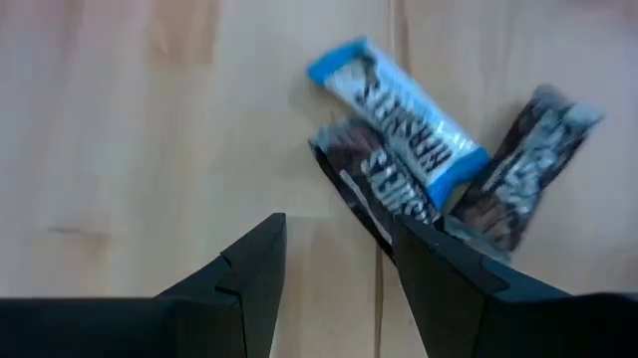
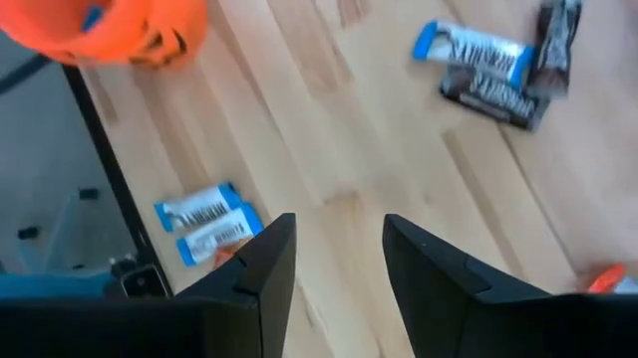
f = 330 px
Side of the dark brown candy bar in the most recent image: right.
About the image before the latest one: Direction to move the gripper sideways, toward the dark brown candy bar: right.
